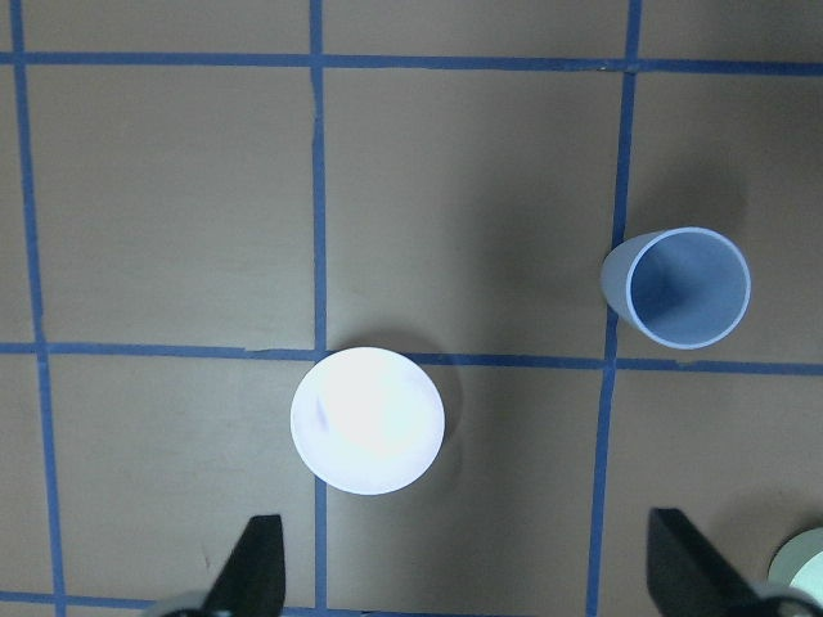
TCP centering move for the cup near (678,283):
right: 19.5 cm, up: 4.6 cm
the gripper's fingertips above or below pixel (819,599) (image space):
above
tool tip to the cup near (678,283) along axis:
31.4 cm
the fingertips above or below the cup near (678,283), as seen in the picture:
below
